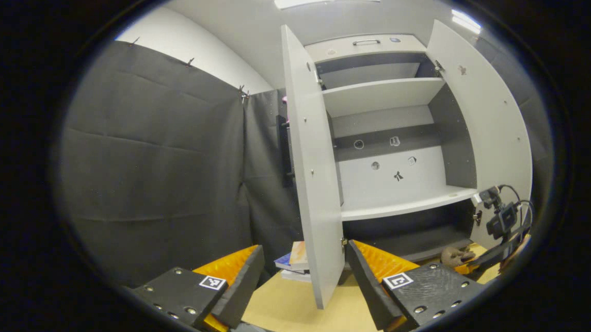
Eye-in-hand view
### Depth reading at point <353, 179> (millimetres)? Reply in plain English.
From the lens, point <353, 179> is about 695mm away.

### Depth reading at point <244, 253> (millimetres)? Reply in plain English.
From the lens, point <244, 253> is about 134mm away.

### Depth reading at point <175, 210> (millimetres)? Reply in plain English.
From the lens, point <175, 210> is about 679mm away.

